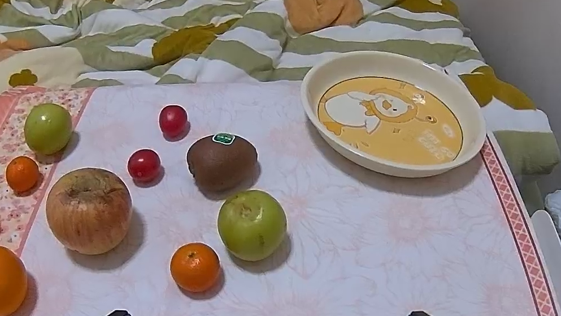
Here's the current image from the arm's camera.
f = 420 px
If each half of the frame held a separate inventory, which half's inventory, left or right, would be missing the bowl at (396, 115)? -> Left.
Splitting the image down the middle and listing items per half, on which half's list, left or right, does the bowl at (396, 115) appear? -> Right.
